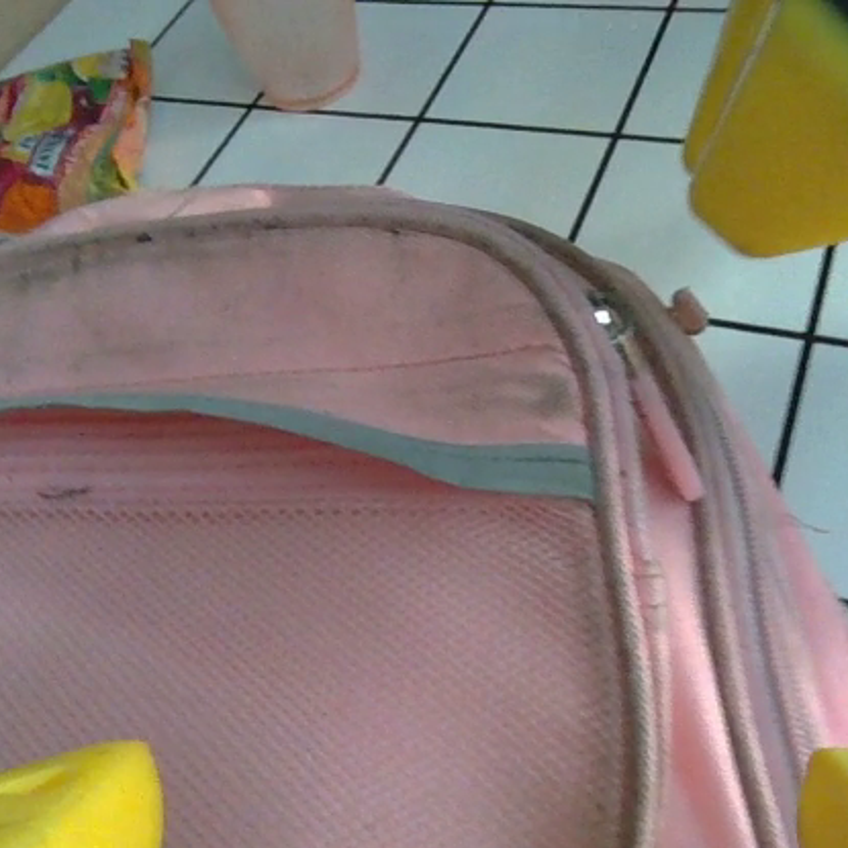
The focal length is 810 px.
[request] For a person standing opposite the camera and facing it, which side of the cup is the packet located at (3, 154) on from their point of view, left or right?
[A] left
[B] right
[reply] B
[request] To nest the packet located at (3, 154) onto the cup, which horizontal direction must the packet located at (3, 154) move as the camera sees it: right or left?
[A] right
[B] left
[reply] A
